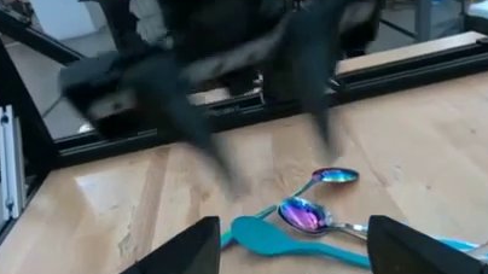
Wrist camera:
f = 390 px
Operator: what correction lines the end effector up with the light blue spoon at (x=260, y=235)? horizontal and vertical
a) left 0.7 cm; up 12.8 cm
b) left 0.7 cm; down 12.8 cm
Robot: b
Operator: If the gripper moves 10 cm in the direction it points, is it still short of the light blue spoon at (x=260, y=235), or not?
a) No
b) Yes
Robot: b
